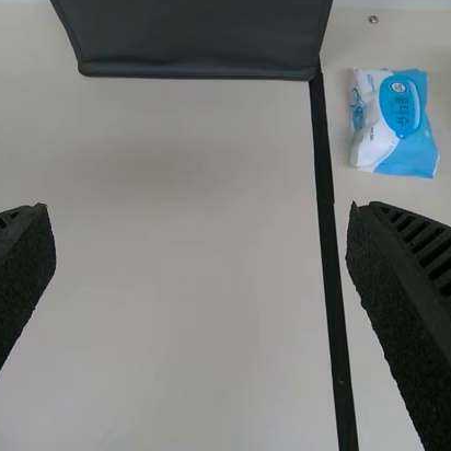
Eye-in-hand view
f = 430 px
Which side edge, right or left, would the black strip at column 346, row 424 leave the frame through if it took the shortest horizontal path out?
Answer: Right
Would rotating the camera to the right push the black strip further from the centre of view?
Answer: No
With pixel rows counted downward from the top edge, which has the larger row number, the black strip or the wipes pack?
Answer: The black strip
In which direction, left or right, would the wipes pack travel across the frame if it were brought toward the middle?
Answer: Left
